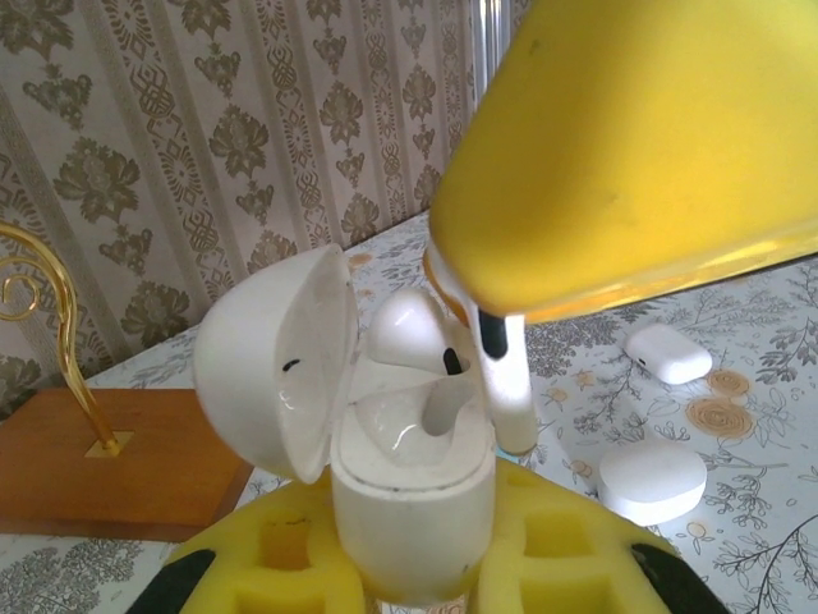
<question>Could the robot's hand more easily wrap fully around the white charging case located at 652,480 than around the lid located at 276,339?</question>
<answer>No</answer>
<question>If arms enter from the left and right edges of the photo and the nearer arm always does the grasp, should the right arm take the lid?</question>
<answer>No</answer>
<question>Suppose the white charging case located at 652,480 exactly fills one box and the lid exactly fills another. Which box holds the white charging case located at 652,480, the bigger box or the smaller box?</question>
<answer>The bigger box</answer>
